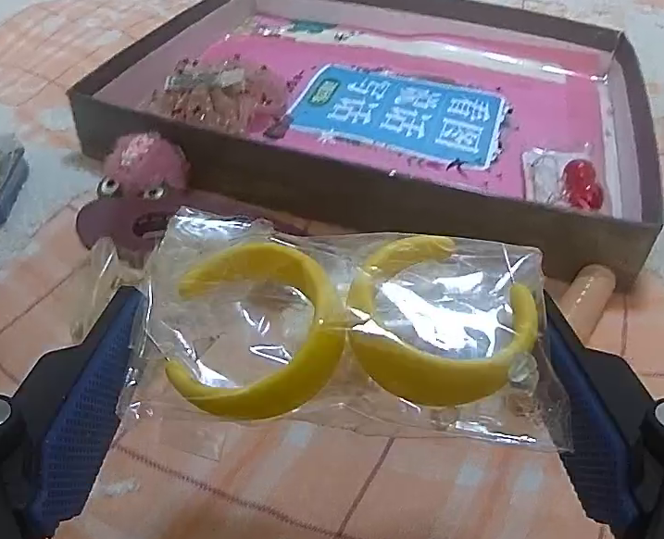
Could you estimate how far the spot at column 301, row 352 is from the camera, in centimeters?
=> 9.7 cm.
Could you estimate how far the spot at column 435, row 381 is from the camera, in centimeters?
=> 9.3 cm.
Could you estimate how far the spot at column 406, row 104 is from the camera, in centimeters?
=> 32.9 cm.
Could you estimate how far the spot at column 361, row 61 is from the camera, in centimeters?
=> 37.6 cm.
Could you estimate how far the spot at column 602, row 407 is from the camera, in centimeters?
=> 8.0 cm.
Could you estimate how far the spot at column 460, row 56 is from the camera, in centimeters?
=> 38.2 cm.
